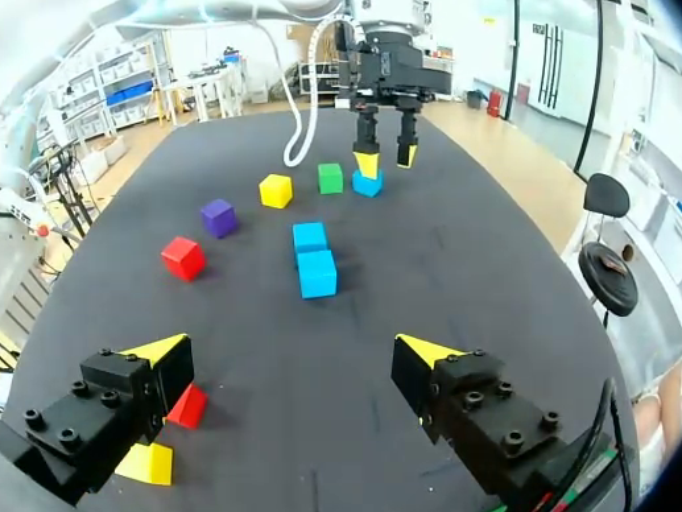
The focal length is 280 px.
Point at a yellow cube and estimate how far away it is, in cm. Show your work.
Position in the image: (275, 190)
Edges: (276, 174), (276, 207)
Size in pixels = 207 - 174 = 33 px
Physical size ~ 4.2 cm
Distance = focal length * physical size / size in pixels = 280 * 4.2 / 33 = 35.6 cm
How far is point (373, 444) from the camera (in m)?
0.146
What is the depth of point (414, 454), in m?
0.135
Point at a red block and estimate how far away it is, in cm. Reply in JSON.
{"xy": [184, 257], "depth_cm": 25.2}
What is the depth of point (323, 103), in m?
3.102
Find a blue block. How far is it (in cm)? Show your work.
Position in the image: (315, 267)
Edges: (315, 252), (320, 295)
Size in pixels = sqrt((320 - 315)**2 + (295 - 252)**2) = 43 px
Physical size ~ 3.8 cm
Distance = focal length * physical size / size in pixels = 280 * 3.8 / 43 = 24.7 cm
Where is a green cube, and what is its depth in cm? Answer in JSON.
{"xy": [330, 177], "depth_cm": 35.9}
